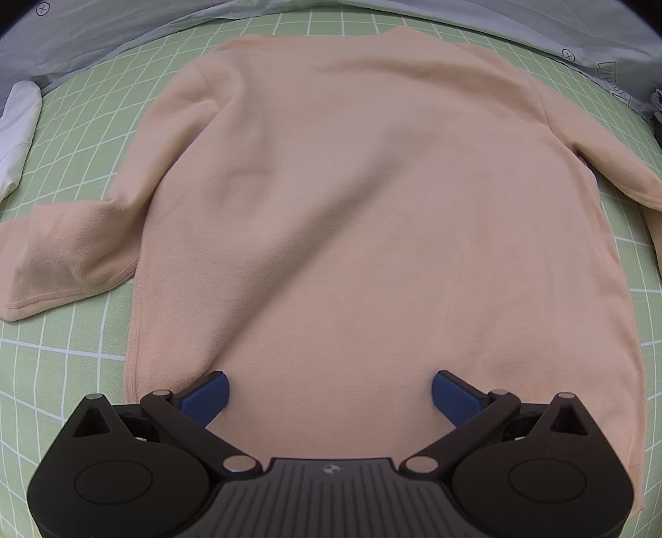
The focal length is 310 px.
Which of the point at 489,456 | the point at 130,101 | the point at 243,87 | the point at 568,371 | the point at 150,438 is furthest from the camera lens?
the point at 130,101

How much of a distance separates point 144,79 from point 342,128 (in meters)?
0.26

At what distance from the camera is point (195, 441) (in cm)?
6.7

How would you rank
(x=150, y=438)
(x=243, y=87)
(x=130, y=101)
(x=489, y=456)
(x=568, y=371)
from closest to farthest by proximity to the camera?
(x=489, y=456) < (x=150, y=438) < (x=568, y=371) < (x=243, y=87) < (x=130, y=101)

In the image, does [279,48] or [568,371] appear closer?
[568,371]

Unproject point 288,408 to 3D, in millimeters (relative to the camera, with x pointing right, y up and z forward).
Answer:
(-20, -51, 141)

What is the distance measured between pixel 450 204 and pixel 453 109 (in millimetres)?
102

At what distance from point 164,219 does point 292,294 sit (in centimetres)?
9.0

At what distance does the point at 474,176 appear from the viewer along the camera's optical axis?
0.18 meters

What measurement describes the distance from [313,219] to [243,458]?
0.13 meters

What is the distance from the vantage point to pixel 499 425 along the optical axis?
2.91 inches

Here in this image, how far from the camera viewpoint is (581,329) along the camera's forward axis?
154mm

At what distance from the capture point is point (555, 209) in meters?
0.18

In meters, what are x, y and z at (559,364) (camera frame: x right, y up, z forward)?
(0.138, -0.038, 0.146)

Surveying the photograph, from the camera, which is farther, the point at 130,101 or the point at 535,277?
the point at 130,101

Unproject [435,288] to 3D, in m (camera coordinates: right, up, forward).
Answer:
(0.057, 0.007, 0.162)

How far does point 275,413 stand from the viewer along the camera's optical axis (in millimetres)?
140

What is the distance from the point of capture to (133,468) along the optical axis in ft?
0.17

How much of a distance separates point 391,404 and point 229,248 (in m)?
0.11

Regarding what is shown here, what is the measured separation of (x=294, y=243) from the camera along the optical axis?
160 mm

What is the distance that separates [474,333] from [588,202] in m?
0.18

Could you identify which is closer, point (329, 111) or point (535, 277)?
point (535, 277)

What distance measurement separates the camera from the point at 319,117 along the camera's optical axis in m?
0.20
